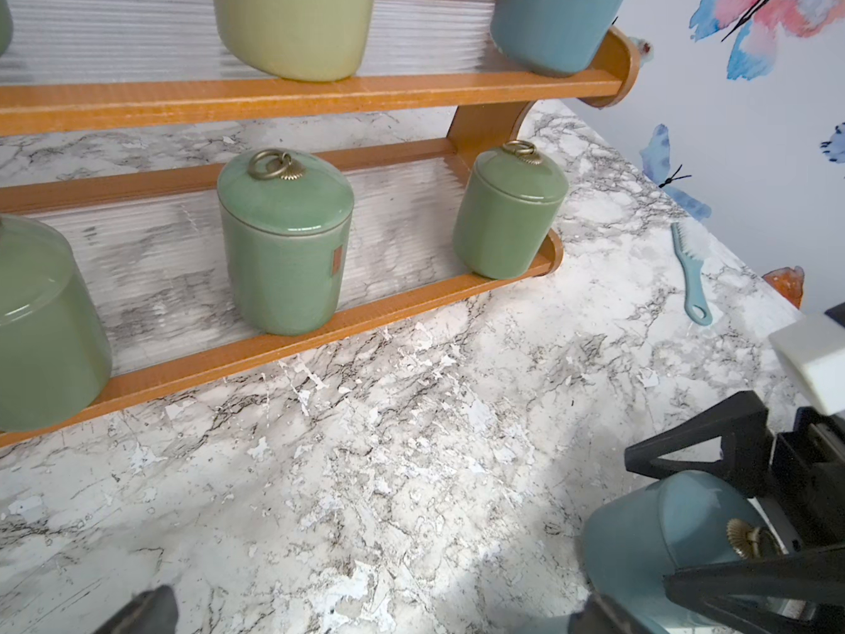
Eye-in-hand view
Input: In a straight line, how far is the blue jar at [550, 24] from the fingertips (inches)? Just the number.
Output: 12
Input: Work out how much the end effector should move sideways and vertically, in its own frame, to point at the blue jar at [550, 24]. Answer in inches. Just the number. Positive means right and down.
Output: 4, -6
